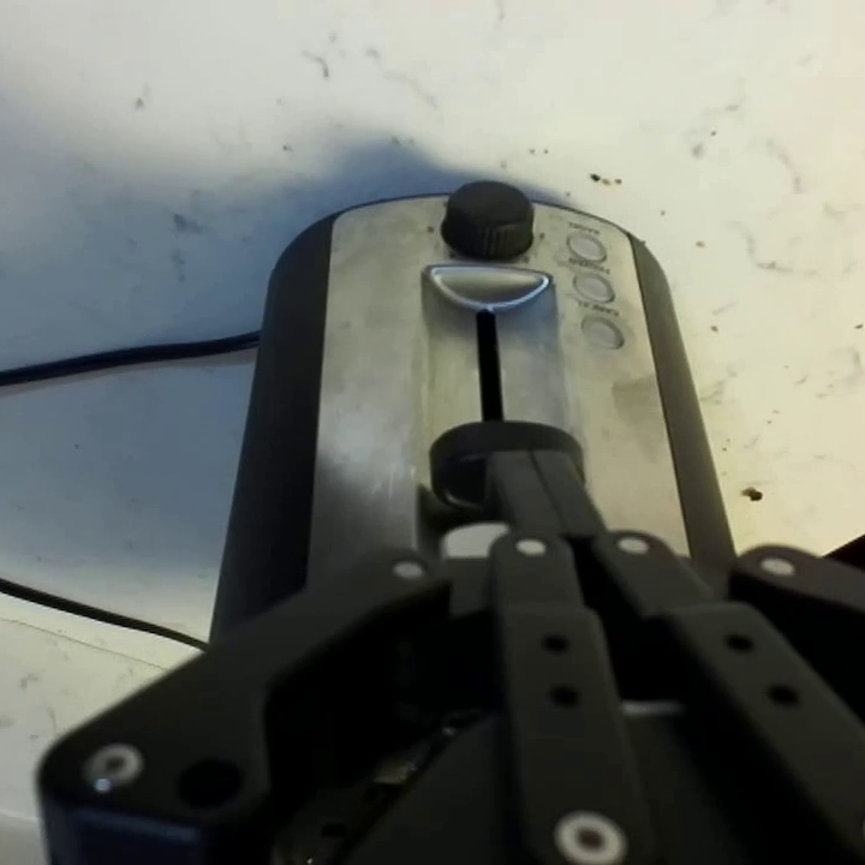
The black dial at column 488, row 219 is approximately 28 mm in width.
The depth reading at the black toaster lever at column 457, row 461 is 202 mm.
